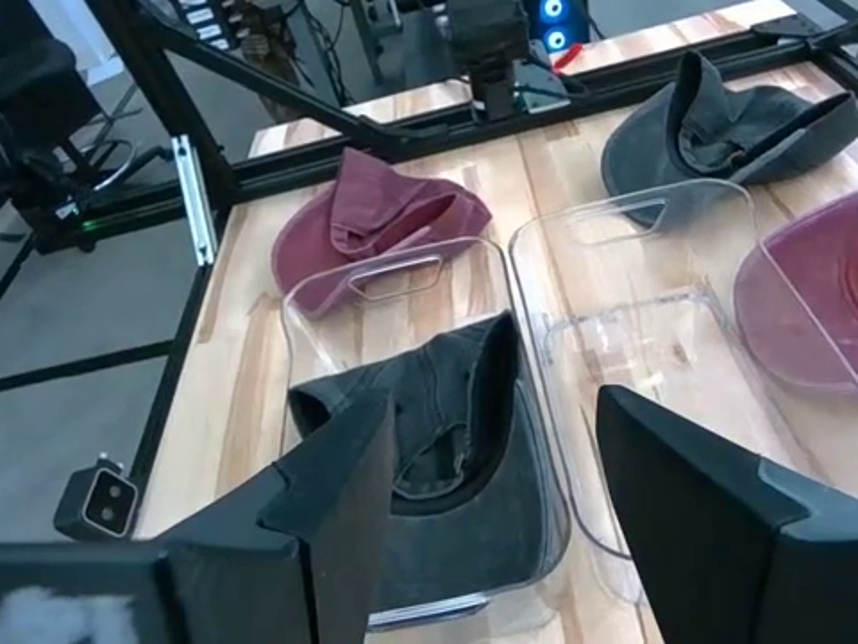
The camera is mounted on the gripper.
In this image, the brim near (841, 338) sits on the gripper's right.
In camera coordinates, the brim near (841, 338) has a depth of 409 mm.
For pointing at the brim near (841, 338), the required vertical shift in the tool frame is down.
